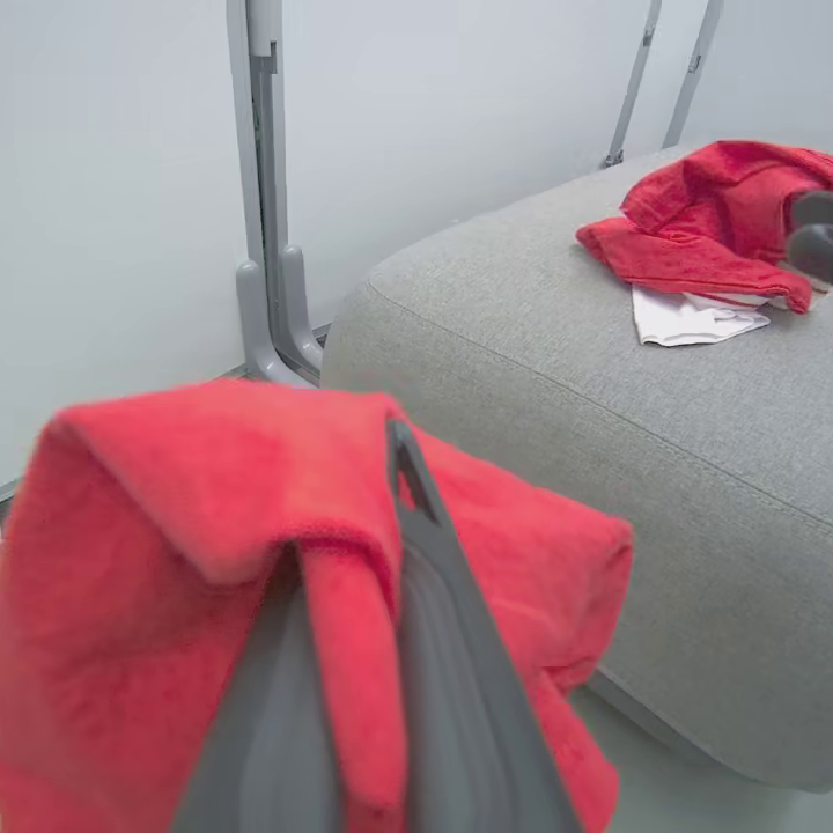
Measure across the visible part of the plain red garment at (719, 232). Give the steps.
Real span ≈ 12.5 cm
Edge pixels: (710, 296), (734, 142)
Apparent span = √((734 − 710)² + (296 − 142)²) = 156 px
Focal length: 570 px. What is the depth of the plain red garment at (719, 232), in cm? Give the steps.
Depth = focal length × real span ÷ apparent span = 570 × 12.5 ÷ 156 = 45.7 cm
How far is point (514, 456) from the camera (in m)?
0.45
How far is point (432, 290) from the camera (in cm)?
52.2
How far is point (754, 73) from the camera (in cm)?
114.6
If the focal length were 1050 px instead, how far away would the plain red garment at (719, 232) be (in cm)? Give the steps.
Depth = focal length × real span ÷ apparent span = 1050 × 12.5 ÷ 156 = 84.1 cm
